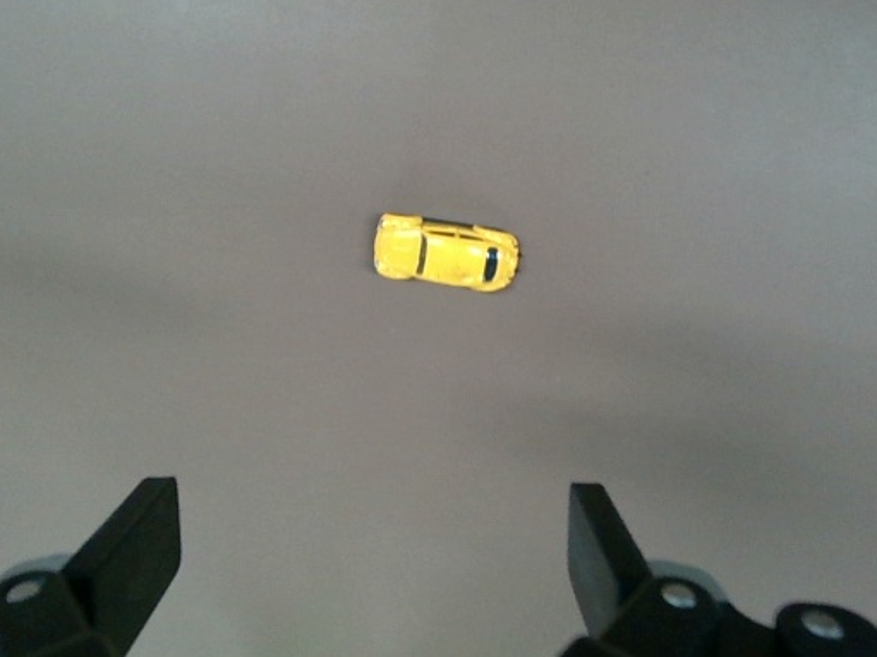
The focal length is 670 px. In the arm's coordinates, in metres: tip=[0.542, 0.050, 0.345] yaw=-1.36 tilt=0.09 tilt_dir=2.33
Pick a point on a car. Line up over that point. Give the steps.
Car: pixel (447, 253)
Spot straight below the gripper: (436, 267)
Error right in the image ≈ 0.008 m
Error up in the image ≈ 0.010 m
Image right, in the arm's axes = (cos(yaw), sin(yaw)) = (cos(-1.36), sin(-1.36)) = (0.209, -0.978)
Image up, in the arm's axes = (-sin(yaw), cos(yaw)) = (0.978, 0.209)
Move = error right × image right + error up × image up = 0.008 × (0.209, -0.978) + 0.010 × (0.978, 0.209) = (0.011, -0.006) m
New position = tip + move = (0.542, 0.050) + (0.011, -0.006) = (0.553, 0.044) m
Length of the move = √(0.011² + (-0.006)²) = 0.013 m
Lined up before the move (within 0.02 m)? 0.013 < 0.02, so yes
